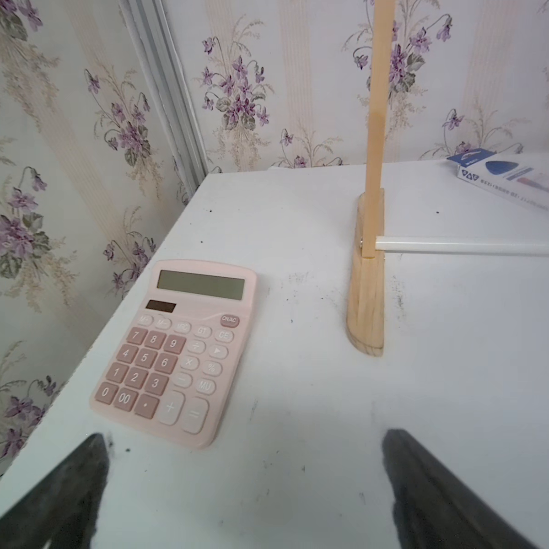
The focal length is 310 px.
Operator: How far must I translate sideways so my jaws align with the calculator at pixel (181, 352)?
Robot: The off-center distance of the calculator at pixel (181, 352) from the gripper centerline is 5.8 cm left.
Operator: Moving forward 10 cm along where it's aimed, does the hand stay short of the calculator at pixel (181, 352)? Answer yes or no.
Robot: yes
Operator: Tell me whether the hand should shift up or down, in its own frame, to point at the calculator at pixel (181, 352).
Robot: To aim directly at the calculator at pixel (181, 352), the end effector must shift, in its own frame, down.
